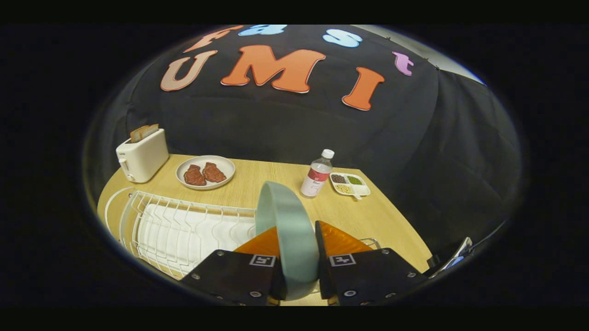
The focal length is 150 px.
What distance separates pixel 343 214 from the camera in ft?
1.371

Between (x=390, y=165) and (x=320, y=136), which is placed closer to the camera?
(x=320, y=136)

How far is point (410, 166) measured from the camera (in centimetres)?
73.3

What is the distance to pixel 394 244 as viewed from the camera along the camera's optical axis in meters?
0.325

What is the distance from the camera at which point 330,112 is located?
1.759 ft

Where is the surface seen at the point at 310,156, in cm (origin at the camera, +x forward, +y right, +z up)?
(64.2, 5.2, 7.7)

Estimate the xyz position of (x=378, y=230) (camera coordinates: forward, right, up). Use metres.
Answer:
(0.373, 0.238, -0.202)

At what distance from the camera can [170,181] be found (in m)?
0.353

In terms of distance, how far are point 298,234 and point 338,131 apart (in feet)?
1.878

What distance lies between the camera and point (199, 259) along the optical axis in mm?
199

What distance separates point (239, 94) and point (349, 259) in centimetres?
58.3

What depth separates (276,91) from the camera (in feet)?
1.513

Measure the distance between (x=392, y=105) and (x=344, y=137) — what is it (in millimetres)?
310

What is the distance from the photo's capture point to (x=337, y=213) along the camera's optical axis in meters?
0.418

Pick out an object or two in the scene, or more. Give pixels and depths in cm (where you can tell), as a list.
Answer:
- wooden bench (257, 177): 49.4 cm
- white wire dish rack (184, 225)
- pale green round plate (287, 230): 9.8 cm

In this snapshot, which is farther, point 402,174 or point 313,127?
point 402,174

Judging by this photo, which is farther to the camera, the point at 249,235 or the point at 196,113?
the point at 196,113

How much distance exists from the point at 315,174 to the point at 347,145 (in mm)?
324
